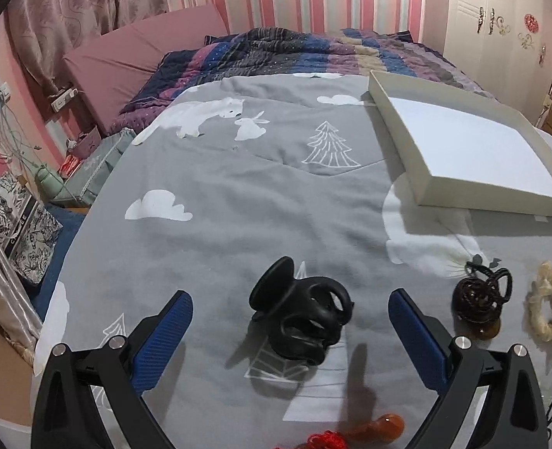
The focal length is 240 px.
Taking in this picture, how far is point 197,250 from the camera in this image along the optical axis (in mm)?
167

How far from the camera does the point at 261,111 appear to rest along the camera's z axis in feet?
0.926

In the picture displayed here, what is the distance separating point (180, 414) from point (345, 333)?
112 millimetres

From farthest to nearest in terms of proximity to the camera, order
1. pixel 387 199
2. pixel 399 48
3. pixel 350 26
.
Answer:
pixel 350 26, pixel 399 48, pixel 387 199

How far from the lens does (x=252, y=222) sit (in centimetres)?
17.7

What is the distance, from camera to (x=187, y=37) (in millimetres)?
1459

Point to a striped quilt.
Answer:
[308, 48]

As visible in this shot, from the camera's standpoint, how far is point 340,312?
0.114m

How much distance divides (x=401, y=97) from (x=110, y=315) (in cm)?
43.4

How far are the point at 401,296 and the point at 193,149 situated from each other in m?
0.241

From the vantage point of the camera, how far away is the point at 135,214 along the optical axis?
0.196 metres

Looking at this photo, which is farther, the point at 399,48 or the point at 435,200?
the point at 399,48

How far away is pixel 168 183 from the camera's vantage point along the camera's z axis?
214 millimetres

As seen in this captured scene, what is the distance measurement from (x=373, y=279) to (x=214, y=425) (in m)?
0.134

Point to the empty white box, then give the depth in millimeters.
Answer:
[467, 149], 214 millimeters

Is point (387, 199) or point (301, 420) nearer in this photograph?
point (301, 420)

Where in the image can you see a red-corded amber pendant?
[343,436]

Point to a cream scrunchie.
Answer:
(549,308)

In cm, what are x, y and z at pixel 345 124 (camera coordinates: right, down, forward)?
(7.9, -11.5, 25.0)

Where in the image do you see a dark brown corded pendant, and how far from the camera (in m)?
(480, 300), 0.106 m

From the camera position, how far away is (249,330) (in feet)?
0.431

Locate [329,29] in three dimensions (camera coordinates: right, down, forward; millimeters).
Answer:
(541, -2106, 1904)
